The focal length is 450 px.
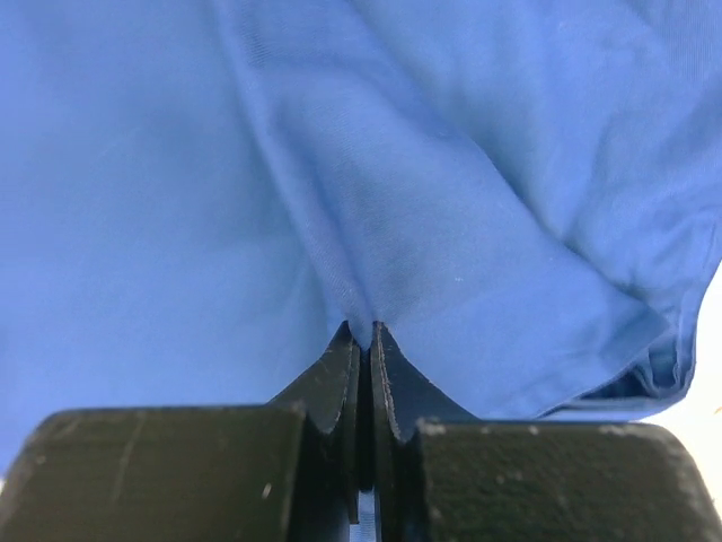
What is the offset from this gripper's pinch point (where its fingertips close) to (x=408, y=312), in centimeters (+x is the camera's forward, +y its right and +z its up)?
(4.0, 1.8, 0.3)

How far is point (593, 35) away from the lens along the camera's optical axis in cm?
17.5

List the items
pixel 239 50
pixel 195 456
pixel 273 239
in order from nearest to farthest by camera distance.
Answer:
pixel 195 456 → pixel 239 50 → pixel 273 239

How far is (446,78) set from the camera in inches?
6.79

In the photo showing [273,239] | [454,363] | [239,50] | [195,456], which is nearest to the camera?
[195,456]

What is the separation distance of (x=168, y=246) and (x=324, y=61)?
3.72 inches

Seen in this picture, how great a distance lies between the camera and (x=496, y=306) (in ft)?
0.666

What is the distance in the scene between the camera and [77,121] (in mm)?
157

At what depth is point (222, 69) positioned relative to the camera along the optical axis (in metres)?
0.159

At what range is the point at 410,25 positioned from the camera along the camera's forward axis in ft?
0.534

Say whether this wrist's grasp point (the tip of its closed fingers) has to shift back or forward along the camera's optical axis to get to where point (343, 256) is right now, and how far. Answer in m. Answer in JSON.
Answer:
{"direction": "forward", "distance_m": 0.025}

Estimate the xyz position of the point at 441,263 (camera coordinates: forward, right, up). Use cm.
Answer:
(18.7, 3.0, 0.6)

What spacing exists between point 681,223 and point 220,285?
0.718 feet

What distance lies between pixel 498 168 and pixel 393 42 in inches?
2.59

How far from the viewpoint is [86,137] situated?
0.523 feet

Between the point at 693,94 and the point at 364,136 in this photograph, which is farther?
the point at 693,94

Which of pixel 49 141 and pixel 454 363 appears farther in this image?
pixel 454 363

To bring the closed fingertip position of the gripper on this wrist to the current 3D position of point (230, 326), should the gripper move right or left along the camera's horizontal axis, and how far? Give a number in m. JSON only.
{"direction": "left", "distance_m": 0.060}

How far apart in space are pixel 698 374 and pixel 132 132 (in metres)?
0.362

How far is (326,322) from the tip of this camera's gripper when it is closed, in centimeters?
5.0

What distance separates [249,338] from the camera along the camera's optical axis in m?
0.198

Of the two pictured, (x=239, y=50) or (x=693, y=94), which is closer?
(x=239, y=50)

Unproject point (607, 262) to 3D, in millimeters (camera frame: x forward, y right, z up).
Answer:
(213, 115, 8)

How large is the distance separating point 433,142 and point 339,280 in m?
0.064

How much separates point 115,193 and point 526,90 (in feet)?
0.543

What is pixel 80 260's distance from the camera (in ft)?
0.573

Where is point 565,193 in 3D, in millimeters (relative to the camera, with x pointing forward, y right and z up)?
(194, 86, 37)
